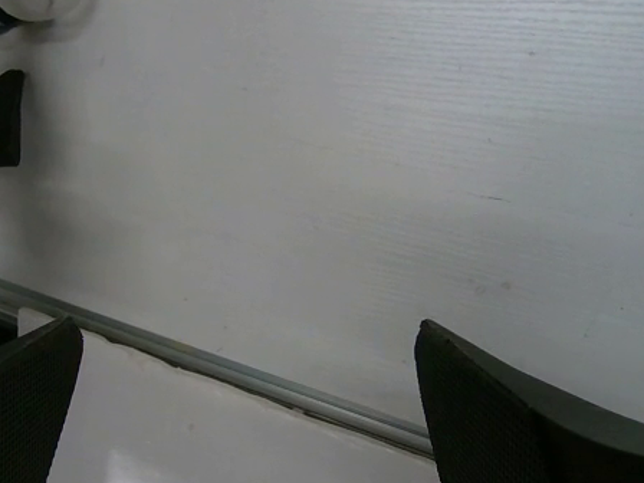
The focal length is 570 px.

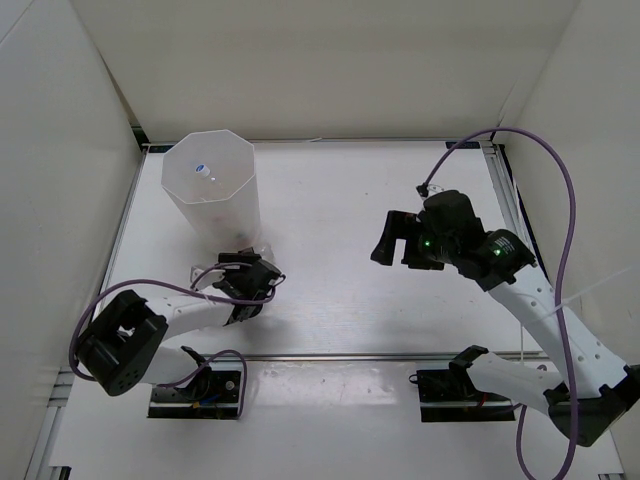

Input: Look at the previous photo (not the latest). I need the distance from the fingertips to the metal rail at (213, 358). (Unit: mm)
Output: 292 millimetres.
